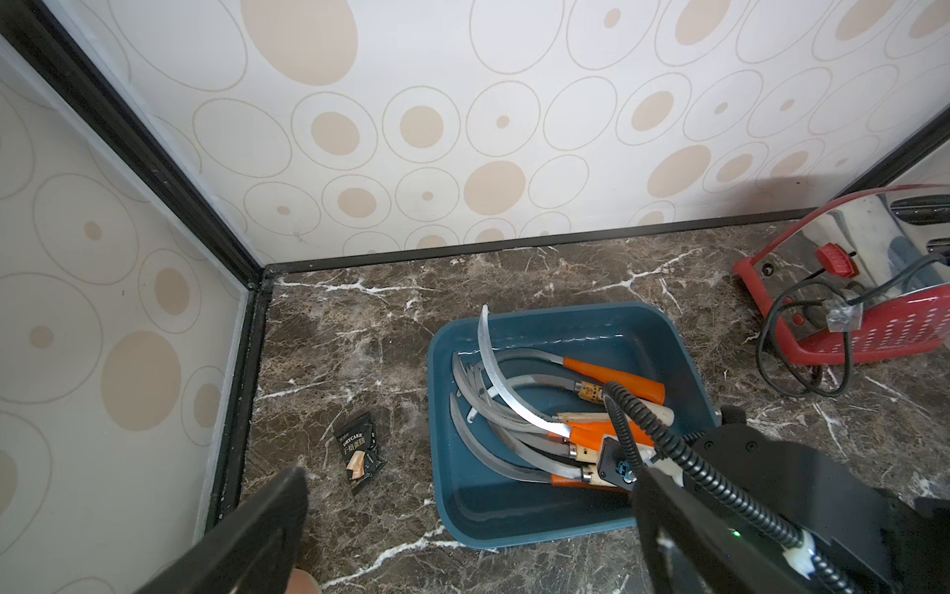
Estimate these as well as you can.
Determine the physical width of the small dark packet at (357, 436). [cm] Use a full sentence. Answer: The span of the small dark packet at (357, 436) from edge to edge is 4 cm.
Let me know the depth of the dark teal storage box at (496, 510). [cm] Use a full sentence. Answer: The estimated depth of the dark teal storage box at (496, 510) from the camera is 41 cm.
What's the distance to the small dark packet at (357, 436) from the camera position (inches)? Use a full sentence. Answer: Looking through the camera, the small dark packet at (357, 436) is about 17 in away.
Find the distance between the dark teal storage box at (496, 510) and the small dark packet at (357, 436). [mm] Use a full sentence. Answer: The small dark packet at (357, 436) lies at a distance from the dark teal storage box at (496, 510) of about 195 mm.
